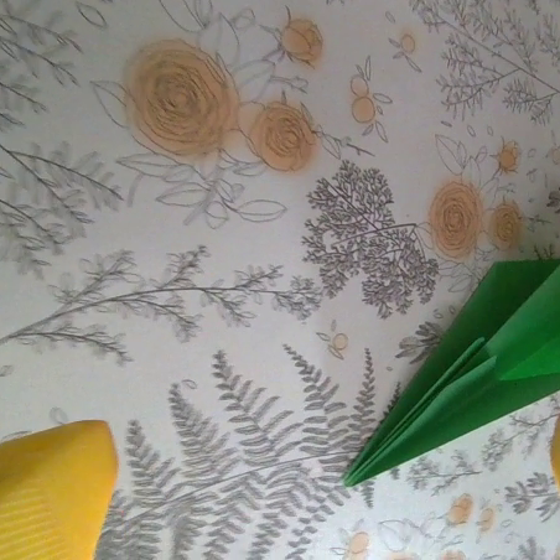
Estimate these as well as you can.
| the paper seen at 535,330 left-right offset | right by 111 millimeters |
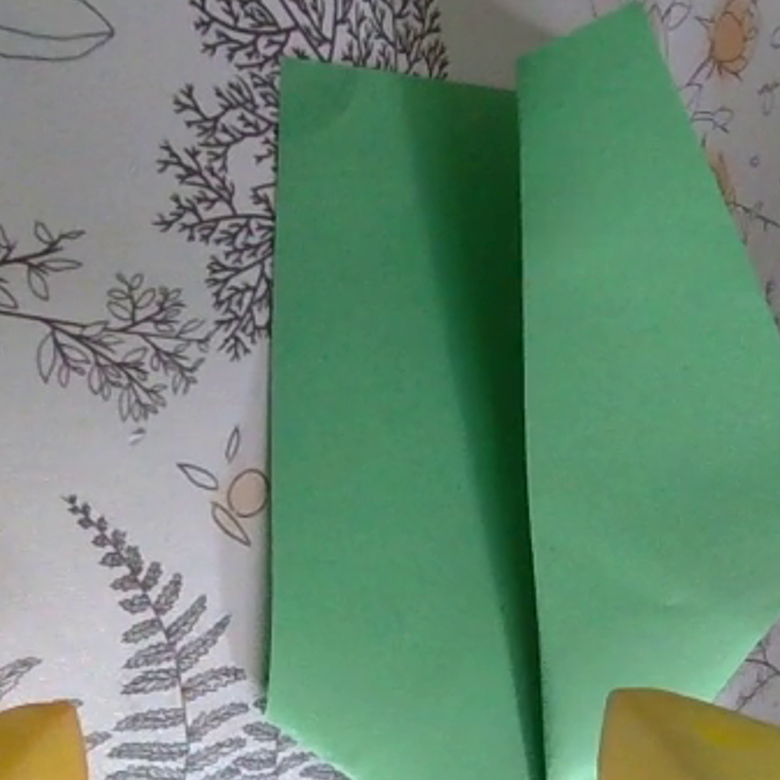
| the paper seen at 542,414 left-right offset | right by 35 millimeters |
